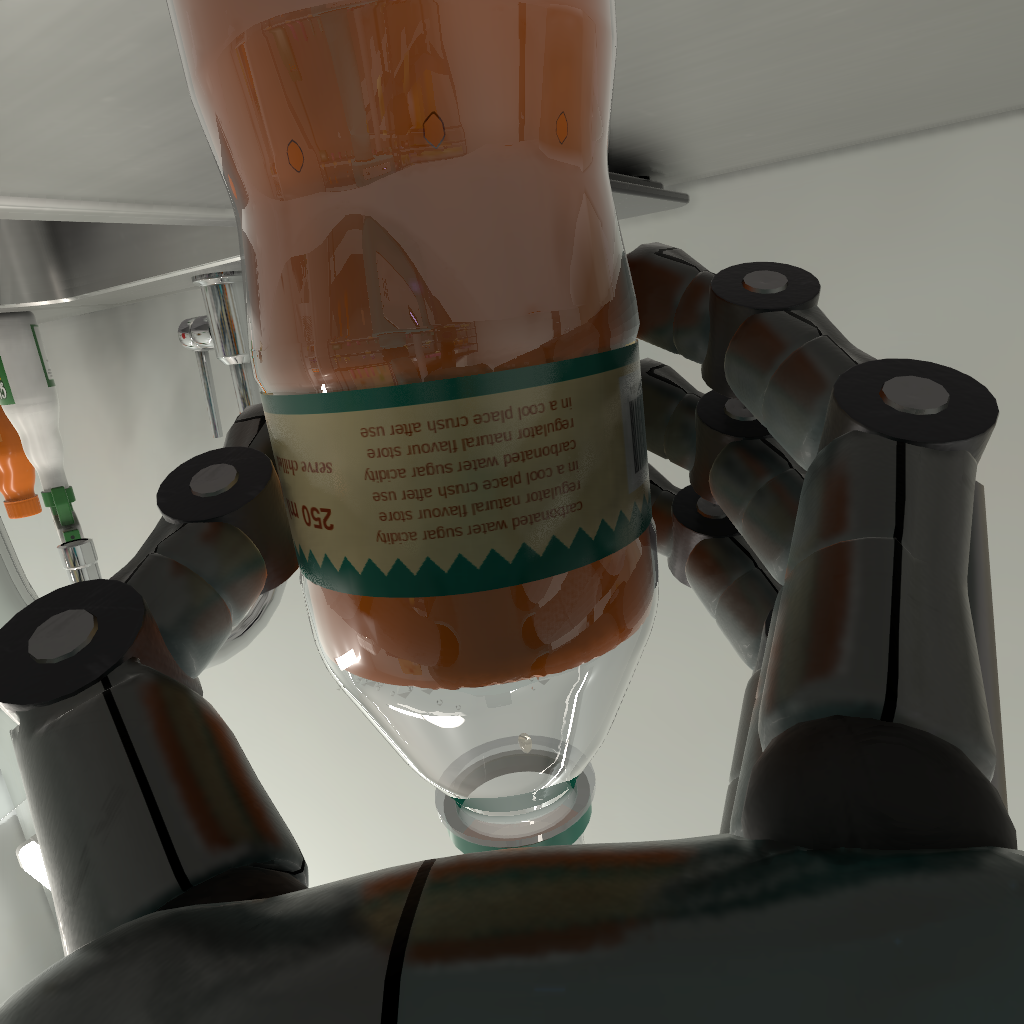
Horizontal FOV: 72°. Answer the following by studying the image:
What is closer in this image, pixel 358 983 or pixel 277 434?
pixel 358 983

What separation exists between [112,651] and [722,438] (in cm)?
8.1

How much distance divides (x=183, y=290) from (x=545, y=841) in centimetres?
80.1

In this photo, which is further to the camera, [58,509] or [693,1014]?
[58,509]

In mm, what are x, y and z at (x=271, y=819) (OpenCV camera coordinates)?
(-23, 30, 68)

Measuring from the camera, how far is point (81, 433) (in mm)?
1060

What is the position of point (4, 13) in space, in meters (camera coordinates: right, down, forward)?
(-0.106, -0.104, 0.148)

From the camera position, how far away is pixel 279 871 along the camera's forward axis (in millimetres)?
67

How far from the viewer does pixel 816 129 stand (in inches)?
14.39

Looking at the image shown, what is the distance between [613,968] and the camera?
3.2 centimetres

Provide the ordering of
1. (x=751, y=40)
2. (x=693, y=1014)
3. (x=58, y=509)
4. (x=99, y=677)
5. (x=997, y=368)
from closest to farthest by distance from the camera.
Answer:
(x=693, y=1014) < (x=99, y=677) < (x=751, y=40) < (x=997, y=368) < (x=58, y=509)

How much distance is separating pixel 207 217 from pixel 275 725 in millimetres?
784

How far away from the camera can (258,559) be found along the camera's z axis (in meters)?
0.10

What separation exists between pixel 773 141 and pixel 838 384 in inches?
14.87

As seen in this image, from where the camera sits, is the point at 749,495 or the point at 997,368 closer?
the point at 749,495

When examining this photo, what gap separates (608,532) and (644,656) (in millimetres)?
542

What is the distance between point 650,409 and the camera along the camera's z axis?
0.363 ft

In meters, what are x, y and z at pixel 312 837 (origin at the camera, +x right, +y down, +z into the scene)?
(-0.288, 0.469, 1.023)

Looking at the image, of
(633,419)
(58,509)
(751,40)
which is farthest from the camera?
(58,509)

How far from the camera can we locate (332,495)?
0.294ft

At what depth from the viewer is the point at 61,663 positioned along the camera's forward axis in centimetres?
7.8

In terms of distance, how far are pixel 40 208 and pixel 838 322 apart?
17.31 inches

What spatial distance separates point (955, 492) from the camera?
0.06 m
